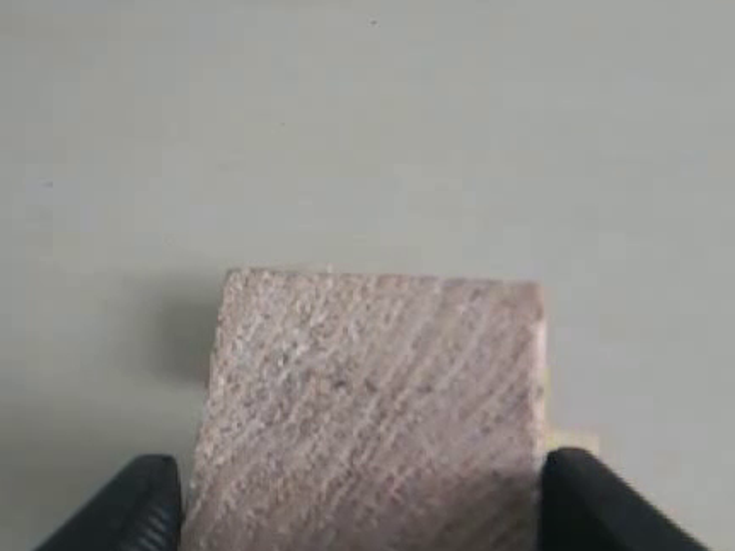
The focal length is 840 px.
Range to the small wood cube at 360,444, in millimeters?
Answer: approx. 111 mm
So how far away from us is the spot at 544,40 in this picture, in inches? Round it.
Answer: approx. 16 in
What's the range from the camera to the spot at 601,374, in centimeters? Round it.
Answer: approx. 33 cm
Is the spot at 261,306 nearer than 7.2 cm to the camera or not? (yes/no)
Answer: no
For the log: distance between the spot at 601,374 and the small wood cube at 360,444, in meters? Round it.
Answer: approx. 0.24 m
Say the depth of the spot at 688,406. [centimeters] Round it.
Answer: approx. 32 cm
